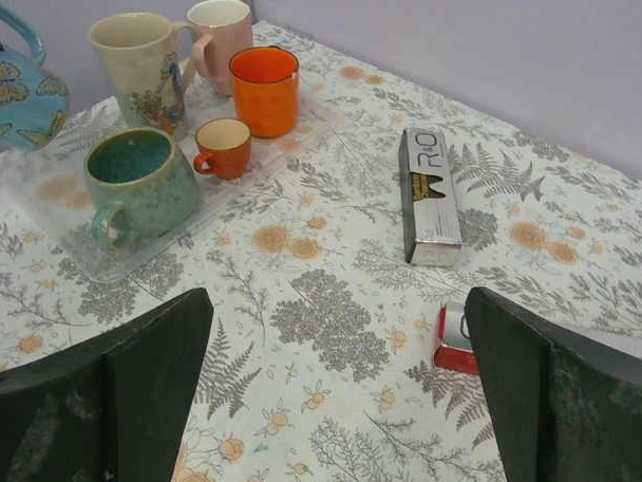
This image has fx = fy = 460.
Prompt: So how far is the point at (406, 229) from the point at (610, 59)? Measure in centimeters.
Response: 31.6

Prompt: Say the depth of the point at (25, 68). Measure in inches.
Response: 16.8

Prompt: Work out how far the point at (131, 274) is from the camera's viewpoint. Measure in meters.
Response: 0.484

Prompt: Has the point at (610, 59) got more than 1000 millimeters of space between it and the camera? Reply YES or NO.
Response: NO

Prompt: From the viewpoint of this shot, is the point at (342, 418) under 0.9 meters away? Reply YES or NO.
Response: YES

